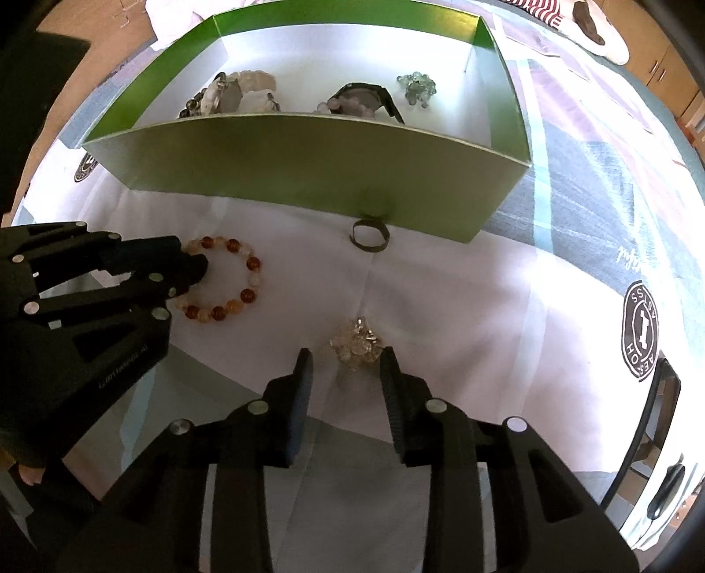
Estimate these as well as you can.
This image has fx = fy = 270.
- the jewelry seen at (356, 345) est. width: 22 mm.
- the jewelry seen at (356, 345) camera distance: 130 mm.
